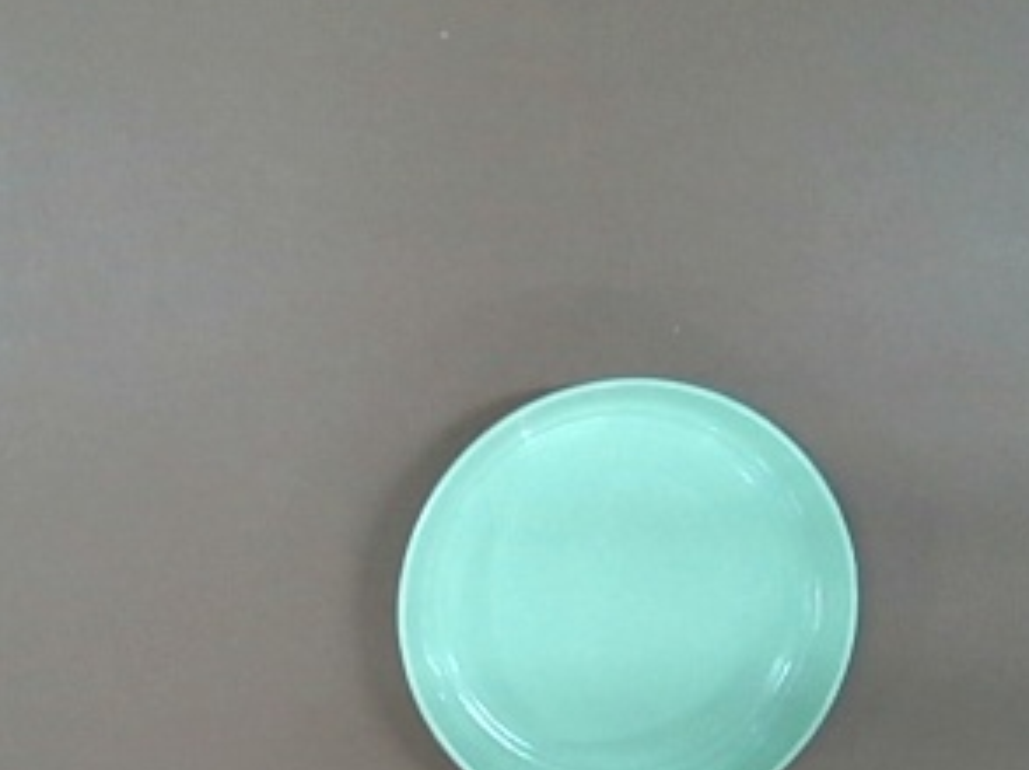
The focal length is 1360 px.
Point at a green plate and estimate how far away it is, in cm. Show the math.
Position in the image: (631, 589)
Edges: (400, 605), (855, 605)
Apparent size = 855 - 400 = 455 px
Physical size ≈ 19.8 cm
Distance = focal length × physical size / apparent size = 1360 × 19.8 / 455 = 59.2 cm
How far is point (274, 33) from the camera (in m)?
0.57
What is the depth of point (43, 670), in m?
0.61
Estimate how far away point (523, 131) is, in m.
0.58
